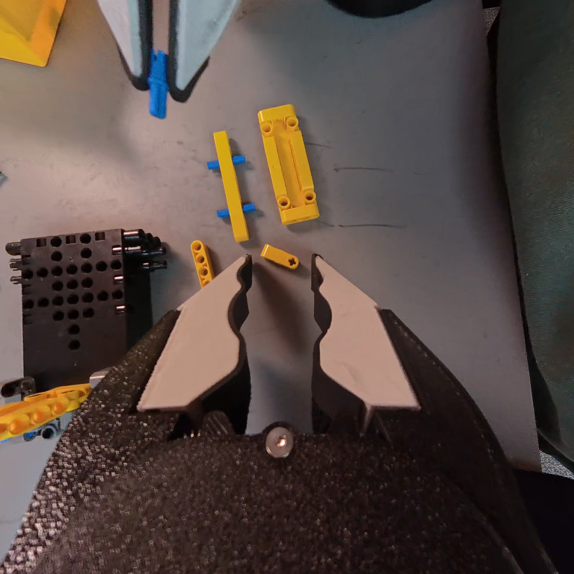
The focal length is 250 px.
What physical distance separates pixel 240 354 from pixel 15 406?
0.350ft

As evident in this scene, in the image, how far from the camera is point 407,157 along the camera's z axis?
0.521 feet

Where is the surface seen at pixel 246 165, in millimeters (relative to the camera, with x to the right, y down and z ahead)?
(-27, -79, 160)

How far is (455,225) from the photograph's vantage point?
0.511 ft

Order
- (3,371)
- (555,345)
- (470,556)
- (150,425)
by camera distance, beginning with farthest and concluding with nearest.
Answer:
1. (3,371)
2. (555,345)
3. (150,425)
4. (470,556)

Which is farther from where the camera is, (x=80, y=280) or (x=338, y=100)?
(x=338, y=100)

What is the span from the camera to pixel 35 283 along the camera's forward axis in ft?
0.436

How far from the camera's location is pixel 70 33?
0.166m

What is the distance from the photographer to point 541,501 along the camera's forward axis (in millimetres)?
132

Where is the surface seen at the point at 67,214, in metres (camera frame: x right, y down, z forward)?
(-0.142, -0.048, 0.160)

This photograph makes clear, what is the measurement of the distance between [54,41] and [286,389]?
277 millimetres

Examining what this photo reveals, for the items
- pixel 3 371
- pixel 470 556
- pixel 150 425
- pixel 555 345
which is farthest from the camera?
pixel 3 371

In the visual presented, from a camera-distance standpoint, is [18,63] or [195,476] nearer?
[195,476]

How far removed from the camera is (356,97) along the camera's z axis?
0.529ft

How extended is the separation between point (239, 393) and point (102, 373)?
3.27 inches

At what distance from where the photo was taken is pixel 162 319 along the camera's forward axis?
89 mm

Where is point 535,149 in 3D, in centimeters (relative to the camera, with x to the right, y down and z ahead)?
(12.3, -6.8, 12.3)

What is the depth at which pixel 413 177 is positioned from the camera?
0.158 metres

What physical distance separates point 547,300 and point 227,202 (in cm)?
18.4

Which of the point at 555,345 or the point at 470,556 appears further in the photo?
the point at 555,345

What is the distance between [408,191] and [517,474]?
17.6 centimetres

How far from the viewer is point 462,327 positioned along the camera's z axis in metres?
0.152
